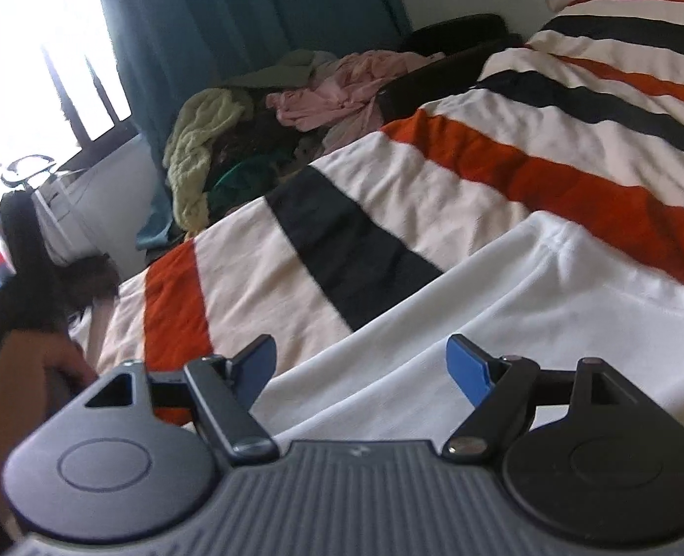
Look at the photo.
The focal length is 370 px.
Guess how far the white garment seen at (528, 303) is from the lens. 22.1 cm
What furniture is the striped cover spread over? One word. Bed
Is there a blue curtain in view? Yes, a blue curtain hangs beside the window.
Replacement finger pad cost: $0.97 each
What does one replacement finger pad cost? $0.97 each
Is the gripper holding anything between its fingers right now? No, the fingers are open with nothing gripped between them.
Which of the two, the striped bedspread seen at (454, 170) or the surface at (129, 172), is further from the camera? The surface at (129, 172)
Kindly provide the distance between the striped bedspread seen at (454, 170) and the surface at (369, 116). 70.6 cm
